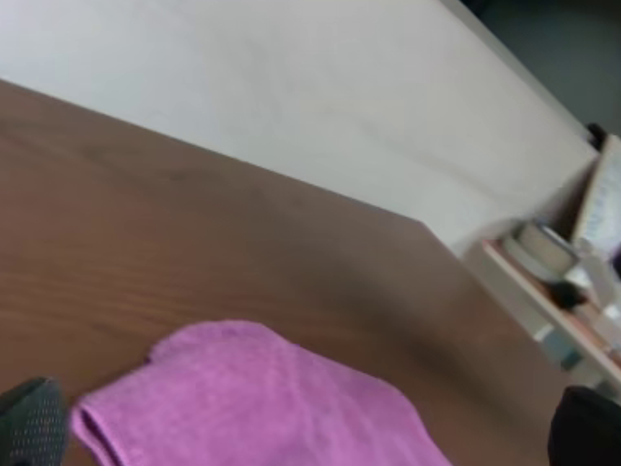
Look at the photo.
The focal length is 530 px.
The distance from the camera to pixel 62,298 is 362 mm.
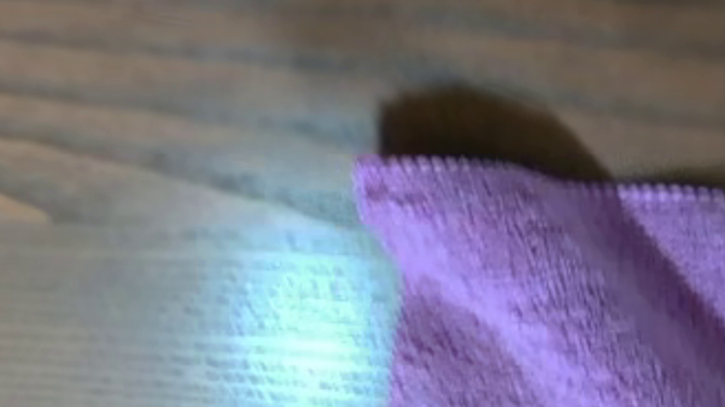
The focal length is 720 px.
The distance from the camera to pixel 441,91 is 161 mm.
